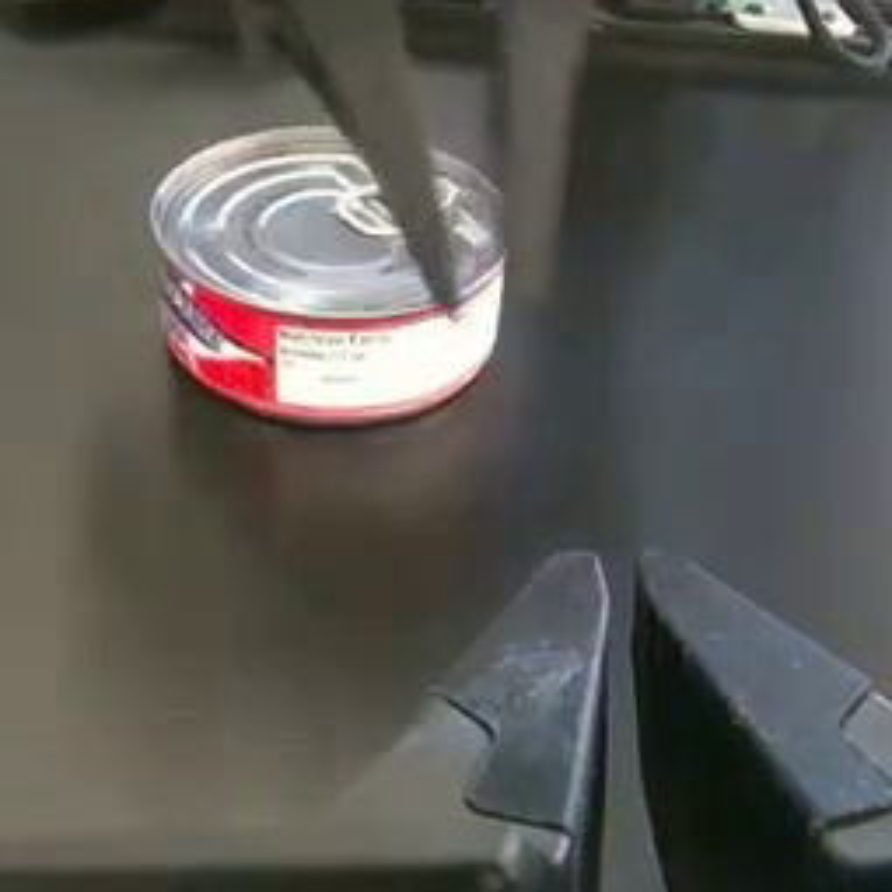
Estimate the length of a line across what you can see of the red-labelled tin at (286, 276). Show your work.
Actual size ≈ 7.3 cm
Edge pixels: (169, 276), (501, 276)
Size in the image = 501 - 169 = 332 px
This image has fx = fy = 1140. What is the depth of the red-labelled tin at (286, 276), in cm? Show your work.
Depth = focal length × actual size / size in the image = 1140 × 7.3 / 332 = 25.1 cm
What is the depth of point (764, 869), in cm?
6.6
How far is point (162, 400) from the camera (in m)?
0.261
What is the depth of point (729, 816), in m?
0.072
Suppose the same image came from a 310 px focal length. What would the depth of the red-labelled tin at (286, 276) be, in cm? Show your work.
Depth = focal length × actual size / size in the image = 310 × 7.3 / 332 = 6.8 cm
